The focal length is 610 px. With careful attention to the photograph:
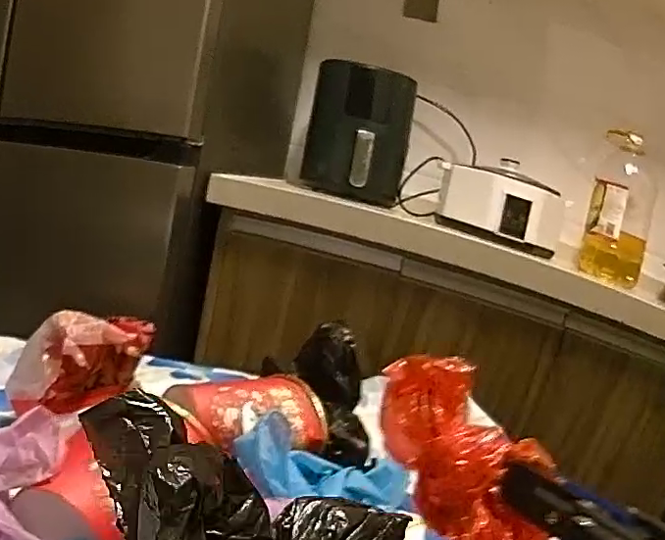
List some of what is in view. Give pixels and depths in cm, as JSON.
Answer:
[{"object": "pinkish-red wrapper", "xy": [86, 358], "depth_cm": 31.1}]

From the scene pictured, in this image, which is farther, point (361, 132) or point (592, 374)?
point (361, 132)

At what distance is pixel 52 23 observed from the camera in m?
0.856

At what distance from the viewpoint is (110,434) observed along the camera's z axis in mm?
114

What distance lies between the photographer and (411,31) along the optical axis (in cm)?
145.3

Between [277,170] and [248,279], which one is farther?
[277,170]

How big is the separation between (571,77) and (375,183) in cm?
65.6

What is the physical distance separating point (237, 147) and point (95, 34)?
1.146ft

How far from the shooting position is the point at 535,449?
0.799ft

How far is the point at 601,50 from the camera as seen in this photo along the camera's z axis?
1393 millimetres

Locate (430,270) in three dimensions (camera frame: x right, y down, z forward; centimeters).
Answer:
(16.0, -0.4, 97.1)

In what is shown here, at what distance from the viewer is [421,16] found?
1446mm

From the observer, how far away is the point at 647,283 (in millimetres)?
1383

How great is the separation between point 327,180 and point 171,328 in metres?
0.481

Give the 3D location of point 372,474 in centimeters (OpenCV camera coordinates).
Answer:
(2.6, 11.7, 33.5)

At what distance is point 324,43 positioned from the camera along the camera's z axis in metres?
1.480

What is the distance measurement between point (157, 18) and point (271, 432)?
75.9cm
